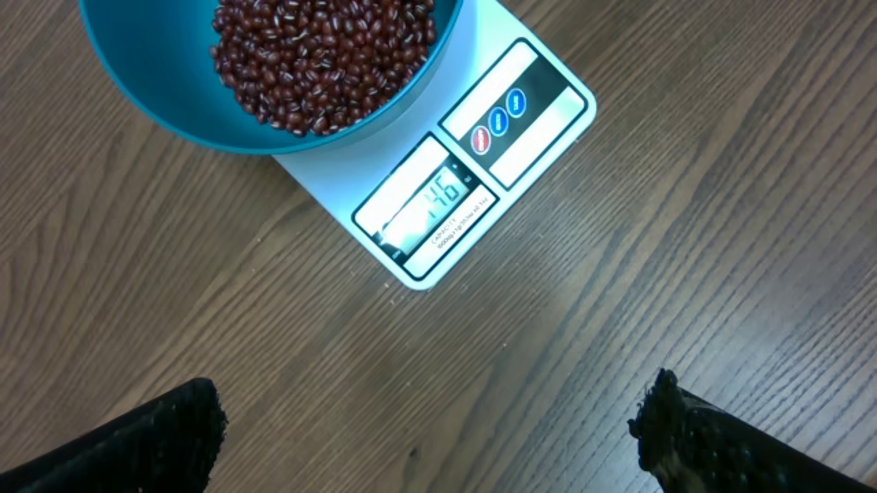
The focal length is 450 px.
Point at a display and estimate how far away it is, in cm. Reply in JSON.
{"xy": [443, 192], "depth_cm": 25.4}
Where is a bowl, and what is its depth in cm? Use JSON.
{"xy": [154, 36], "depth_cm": 21.5}
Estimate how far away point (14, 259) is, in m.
0.300
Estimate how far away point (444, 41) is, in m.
0.170
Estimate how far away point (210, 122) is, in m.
0.210
